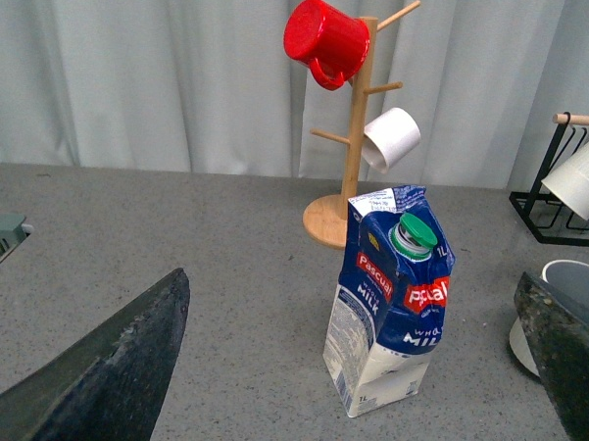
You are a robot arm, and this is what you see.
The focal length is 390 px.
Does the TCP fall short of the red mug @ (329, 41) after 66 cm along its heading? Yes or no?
no
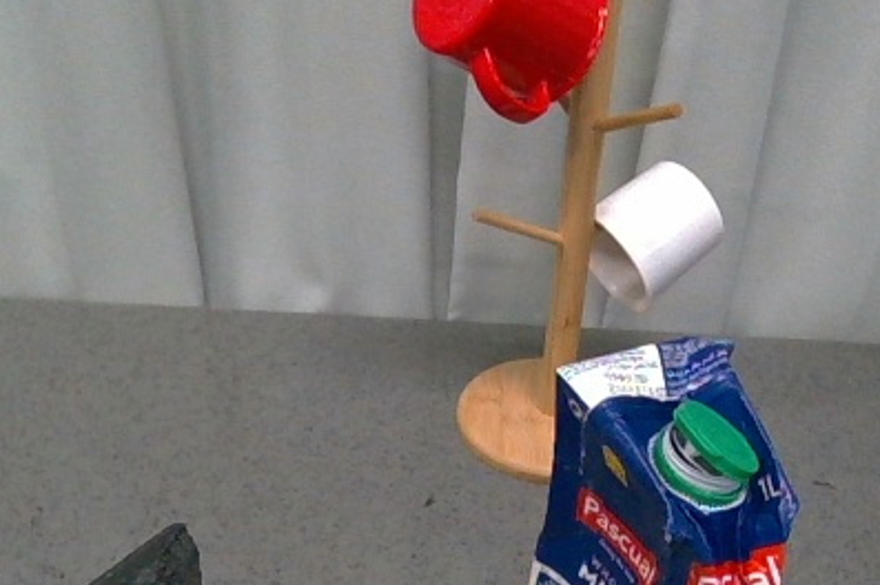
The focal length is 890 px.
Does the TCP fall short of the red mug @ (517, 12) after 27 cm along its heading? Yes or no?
yes
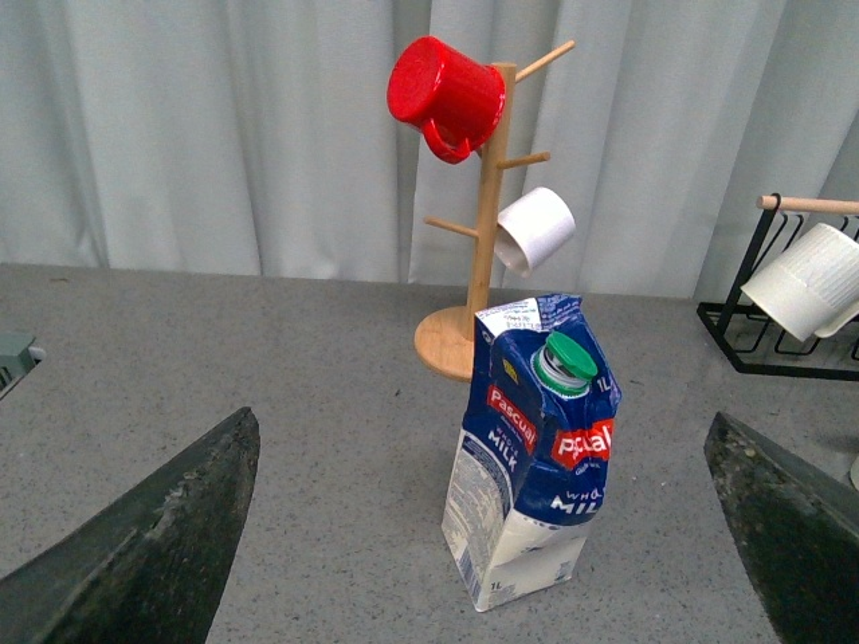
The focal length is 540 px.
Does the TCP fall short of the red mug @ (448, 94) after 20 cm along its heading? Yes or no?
yes
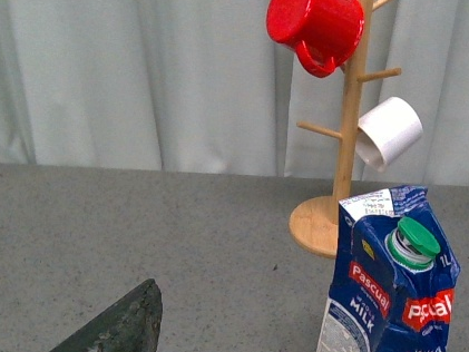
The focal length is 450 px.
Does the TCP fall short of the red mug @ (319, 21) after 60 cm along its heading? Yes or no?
no
